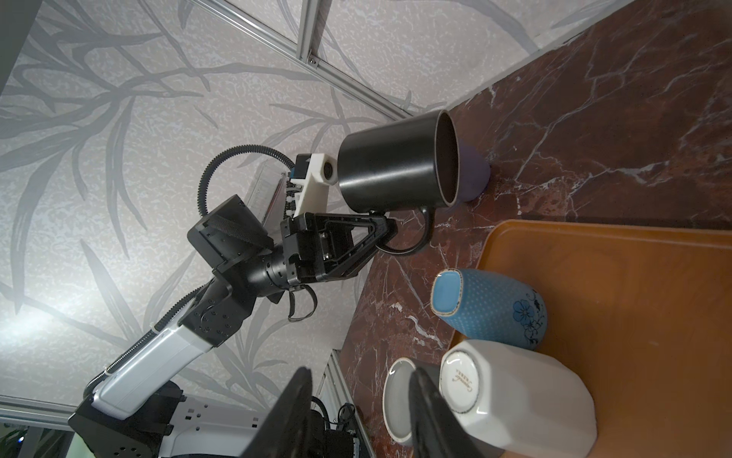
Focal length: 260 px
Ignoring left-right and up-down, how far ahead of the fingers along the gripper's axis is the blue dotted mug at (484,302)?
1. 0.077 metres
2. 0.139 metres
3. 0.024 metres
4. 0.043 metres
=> 2. 0.139 metres
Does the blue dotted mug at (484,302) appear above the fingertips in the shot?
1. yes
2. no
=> 1. yes
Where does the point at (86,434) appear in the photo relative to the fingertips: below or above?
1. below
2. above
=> 1. below
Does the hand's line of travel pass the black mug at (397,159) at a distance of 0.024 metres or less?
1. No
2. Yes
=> 1. No
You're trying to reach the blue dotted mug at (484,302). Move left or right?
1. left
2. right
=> 2. right
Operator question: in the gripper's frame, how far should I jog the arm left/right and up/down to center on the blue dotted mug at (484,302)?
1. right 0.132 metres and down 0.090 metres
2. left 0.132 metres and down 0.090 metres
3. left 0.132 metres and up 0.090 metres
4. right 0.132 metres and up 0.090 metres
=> 1. right 0.132 metres and down 0.090 metres
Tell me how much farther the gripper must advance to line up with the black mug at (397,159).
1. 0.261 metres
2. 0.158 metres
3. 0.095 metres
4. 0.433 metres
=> 2. 0.158 metres
